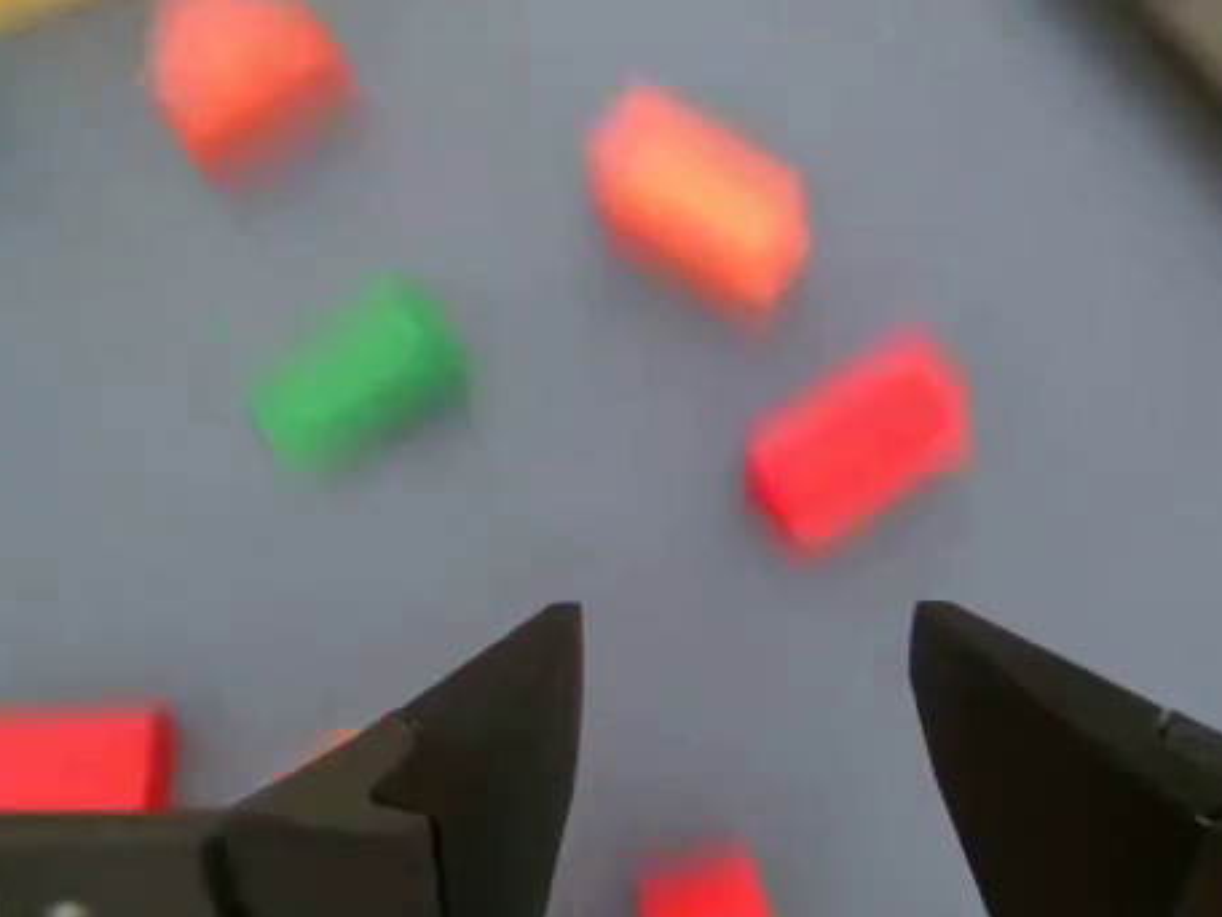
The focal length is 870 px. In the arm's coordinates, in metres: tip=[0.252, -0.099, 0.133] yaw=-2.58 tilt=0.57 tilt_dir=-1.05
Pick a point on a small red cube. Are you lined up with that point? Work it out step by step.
Small red cube: pixel (54, 760)
Going straight down, the gripper lands at: (684, 656)
Offset right in the picture ≈ -0.162 m
Offset up in the picture ≈ -0.028 m
Picture right, in the arm's axes = (cos(yaw), sin(yaw)) = (cos(-2.58), sin(-2.58)) = (-0.846, -0.533)
Picture up, in the arm's axes = (-sin(yaw), cos(yaw)) = (0.533, -0.846)
Move = offset right × picture right + offset up × picture up = -0.162 × (-0.846, -0.533) + (-0.028) × (0.533, -0.846) = (0.122, 0.110) m
Goal = tip + move = (0.252, -0.099) + (0.122, 0.110) = (0.374, 0.011) m
Length of the move = √(0.122² + 0.110²) = 0.164 m
Lined up (within 0.02 m)? 0.164 ≥ 0.02, so no
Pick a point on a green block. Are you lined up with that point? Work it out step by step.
Green block: pixel (376, 371)
Going straight down, the gripper lands at: (684, 656)
Offset right in the picture ≈ -0.088 m
Offset up in the picture ≈ 0.079 m
Picture right, in the arm's axes = (cos(yaw), sin(yaw)) = (cos(-2.58), sin(-2.58)) = (-0.846, -0.533)
Picture up, in the arm's axes = (-sin(yaw), cos(yaw)) = (0.533, -0.846)
Move = offset right × picture right + offset up × picture up = -0.088 × (-0.846, -0.533) + 0.079 × (0.533, -0.846) = (0.117, -0.020) m
Goal = tip + move = (0.252, -0.099) + (0.117, -0.020) = (0.369, -0.119) m
Length of the move = √(0.117² + (-0.020)²) = 0.119 m
Lined up (within 0.02 m)? 0.119 ≥ 0.02, so no
